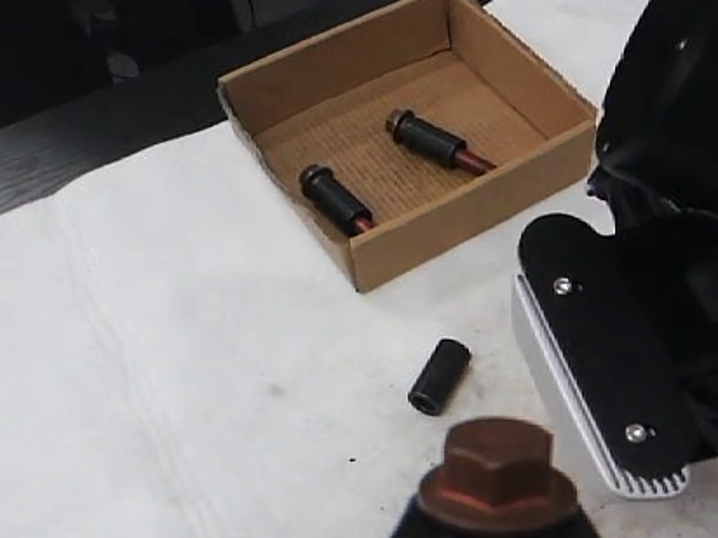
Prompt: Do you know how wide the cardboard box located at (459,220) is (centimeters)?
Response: 16.4 cm

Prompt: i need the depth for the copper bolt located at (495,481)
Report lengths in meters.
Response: 0.105 m

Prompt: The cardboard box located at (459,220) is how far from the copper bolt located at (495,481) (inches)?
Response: 13.6 in

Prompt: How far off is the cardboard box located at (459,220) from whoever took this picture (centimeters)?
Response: 44.4 cm

